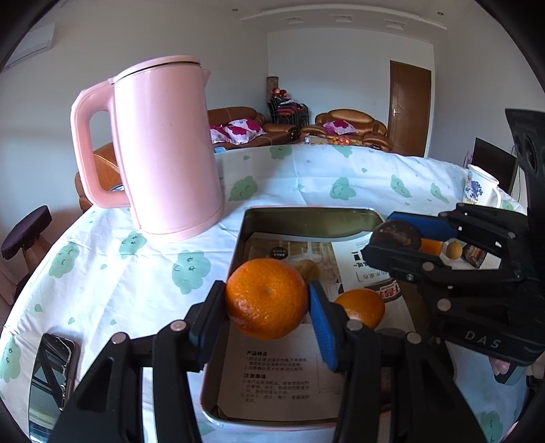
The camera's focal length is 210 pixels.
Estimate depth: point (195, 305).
3.7 in
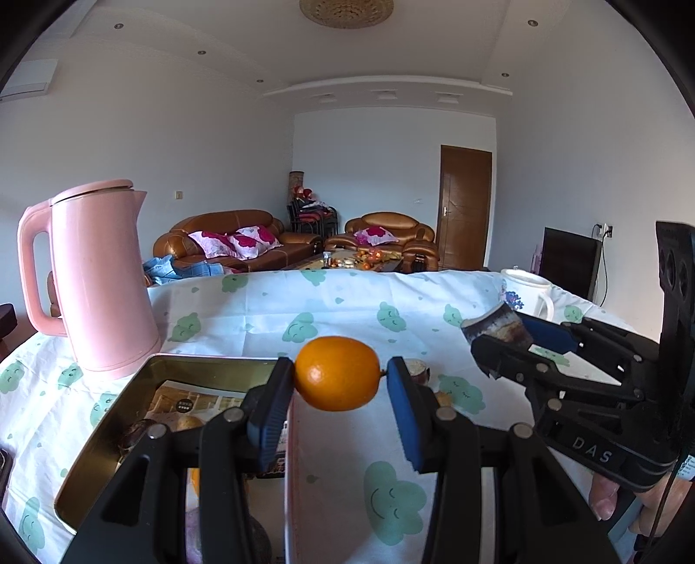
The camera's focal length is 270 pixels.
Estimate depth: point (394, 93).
121.3 in
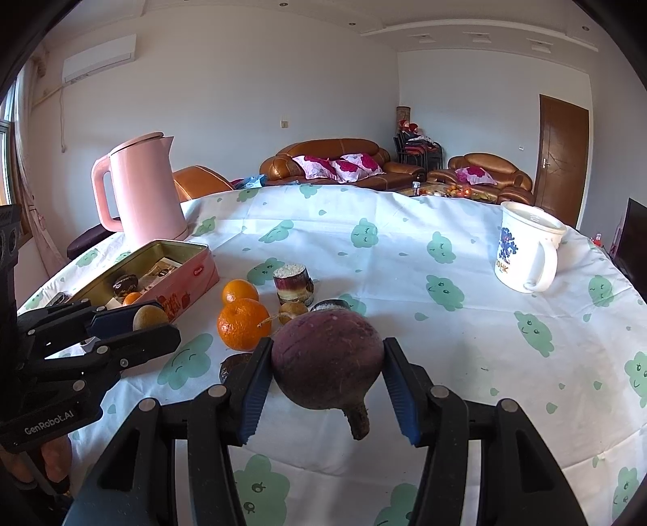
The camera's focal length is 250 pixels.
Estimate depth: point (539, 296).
9.2 in
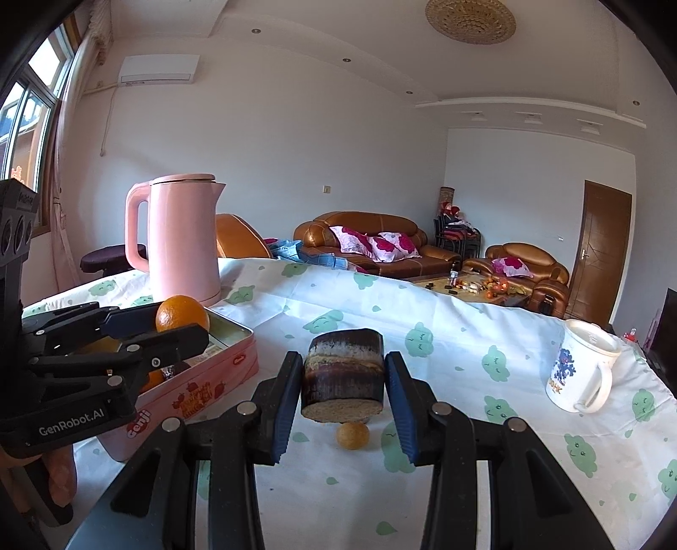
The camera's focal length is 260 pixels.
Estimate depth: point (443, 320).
14.7 in
